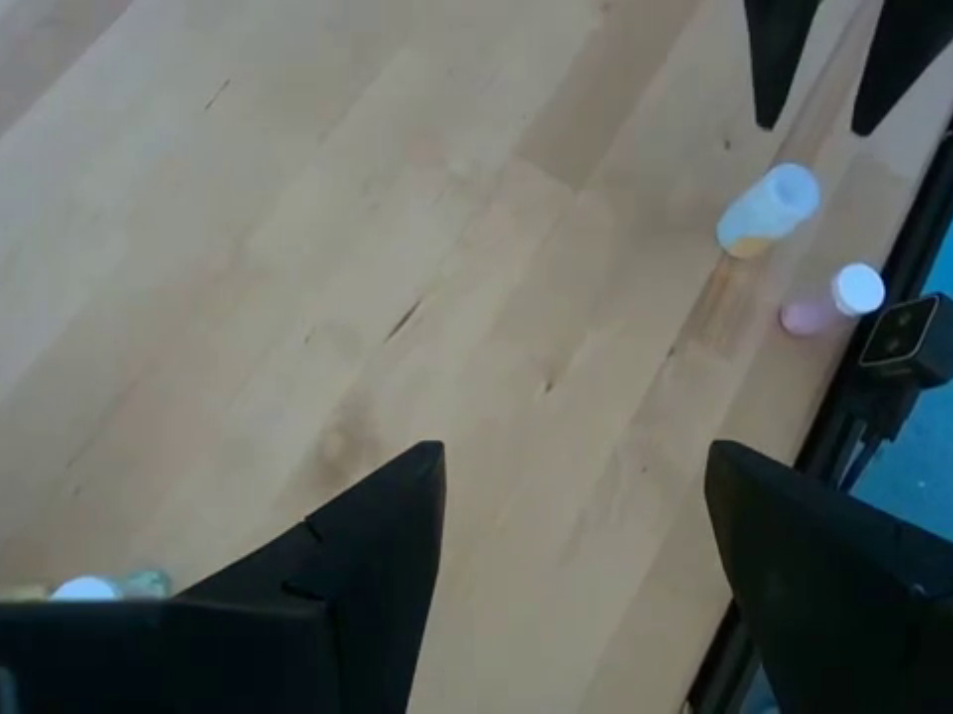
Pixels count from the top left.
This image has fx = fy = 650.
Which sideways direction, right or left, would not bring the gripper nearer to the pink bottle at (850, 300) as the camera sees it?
left
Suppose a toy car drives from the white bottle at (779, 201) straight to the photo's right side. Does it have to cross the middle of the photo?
no
